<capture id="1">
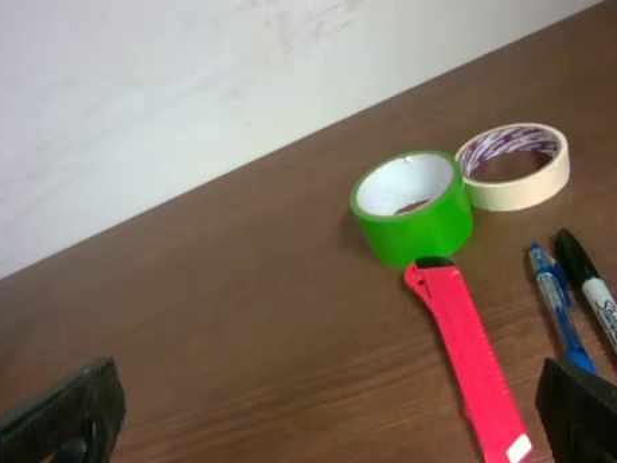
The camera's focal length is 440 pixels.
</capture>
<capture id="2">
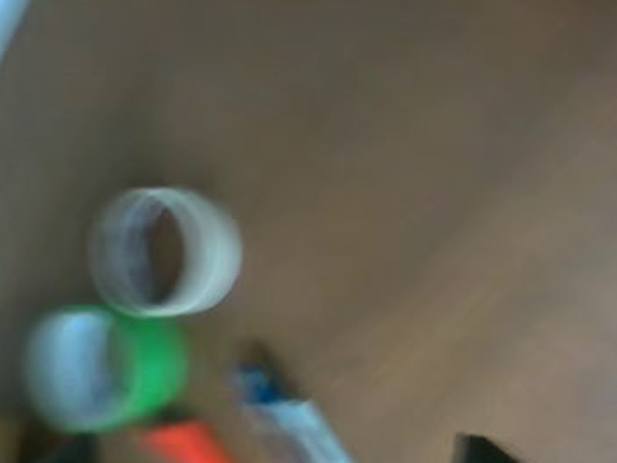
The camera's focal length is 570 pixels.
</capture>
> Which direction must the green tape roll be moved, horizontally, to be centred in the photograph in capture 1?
Left.
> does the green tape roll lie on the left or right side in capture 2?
Left.
